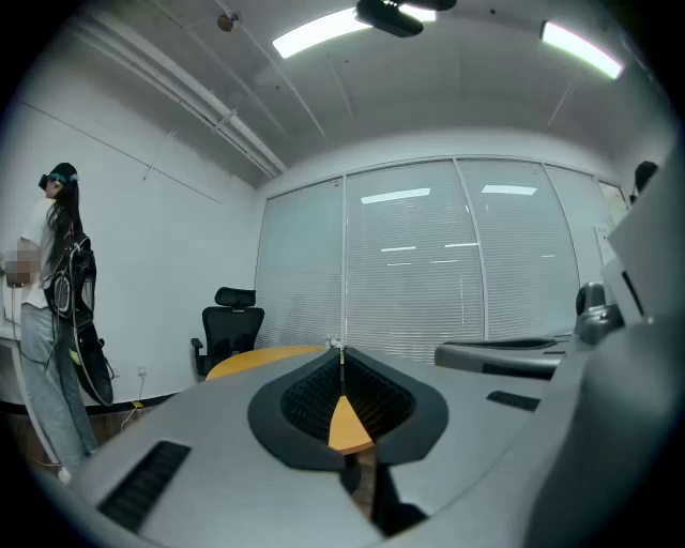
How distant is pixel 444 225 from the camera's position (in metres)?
1.12

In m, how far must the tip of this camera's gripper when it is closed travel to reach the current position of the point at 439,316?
1.18

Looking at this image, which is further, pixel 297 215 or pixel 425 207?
pixel 297 215

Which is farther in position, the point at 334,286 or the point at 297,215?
the point at 297,215

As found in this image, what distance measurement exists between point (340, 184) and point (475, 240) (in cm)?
132.6

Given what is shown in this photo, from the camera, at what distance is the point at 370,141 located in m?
1.50

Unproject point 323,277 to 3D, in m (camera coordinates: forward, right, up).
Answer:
(1.419, -0.158, -0.056)

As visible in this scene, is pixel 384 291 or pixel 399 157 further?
pixel 399 157

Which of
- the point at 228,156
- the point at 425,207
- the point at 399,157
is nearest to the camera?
the point at 425,207

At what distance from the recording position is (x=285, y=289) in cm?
155.1

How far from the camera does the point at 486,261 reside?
0.96 m

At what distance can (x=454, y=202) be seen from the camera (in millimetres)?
1111

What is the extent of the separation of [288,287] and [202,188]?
1.42 metres

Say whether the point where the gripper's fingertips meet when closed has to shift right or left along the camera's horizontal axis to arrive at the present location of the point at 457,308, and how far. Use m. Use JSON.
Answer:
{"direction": "right", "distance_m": 0.818}

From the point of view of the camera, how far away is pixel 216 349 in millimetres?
1026

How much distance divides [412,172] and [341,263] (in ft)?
3.52

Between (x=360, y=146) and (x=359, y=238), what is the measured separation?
1137 millimetres

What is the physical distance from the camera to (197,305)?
1.20 m

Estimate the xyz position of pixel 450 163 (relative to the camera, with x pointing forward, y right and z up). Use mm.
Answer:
(1166, 1009, 1011)

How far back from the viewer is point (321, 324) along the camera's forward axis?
134.6 cm

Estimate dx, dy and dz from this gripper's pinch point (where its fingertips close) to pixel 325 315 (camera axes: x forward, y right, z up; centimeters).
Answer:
(123.6, -14.2, -32.1)

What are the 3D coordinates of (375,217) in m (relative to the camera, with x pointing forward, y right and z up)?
(1.339, 0.290, 0.465)

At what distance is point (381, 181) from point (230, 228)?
1705 millimetres

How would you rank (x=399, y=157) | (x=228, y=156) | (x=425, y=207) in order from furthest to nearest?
(x=228, y=156) → (x=399, y=157) → (x=425, y=207)

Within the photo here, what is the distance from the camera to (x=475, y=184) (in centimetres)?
105.5

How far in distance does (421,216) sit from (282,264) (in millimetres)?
1385

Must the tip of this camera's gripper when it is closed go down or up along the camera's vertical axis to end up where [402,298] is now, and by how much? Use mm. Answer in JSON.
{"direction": "down", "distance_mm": 145}
